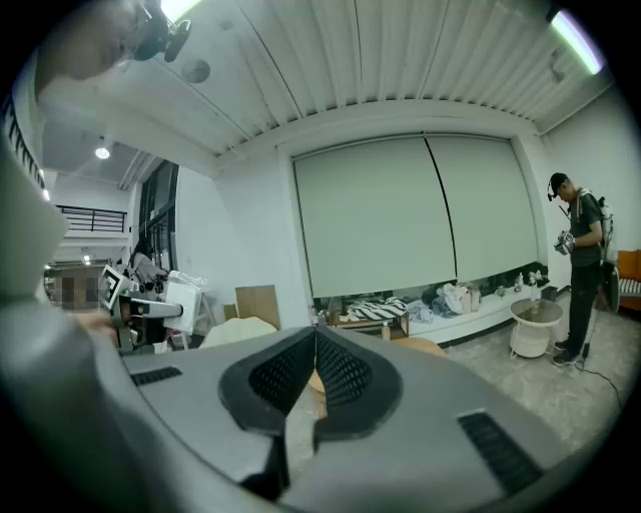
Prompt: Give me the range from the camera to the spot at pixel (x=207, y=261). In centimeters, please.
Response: From the viewpoint of this photo, the spot at pixel (x=207, y=261) is 200.1 cm away.

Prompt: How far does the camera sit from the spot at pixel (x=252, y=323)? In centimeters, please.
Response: The spot at pixel (x=252, y=323) appears at a camera distance of 164.9 cm.

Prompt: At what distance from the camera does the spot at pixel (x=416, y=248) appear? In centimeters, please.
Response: The spot at pixel (x=416, y=248) appears at a camera distance of 153.7 cm.

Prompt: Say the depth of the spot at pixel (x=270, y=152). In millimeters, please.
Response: The spot at pixel (x=270, y=152) appears at a camera distance of 1716 mm.

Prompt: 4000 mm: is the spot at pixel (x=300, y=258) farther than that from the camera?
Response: no

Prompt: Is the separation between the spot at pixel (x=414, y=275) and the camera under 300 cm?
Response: yes

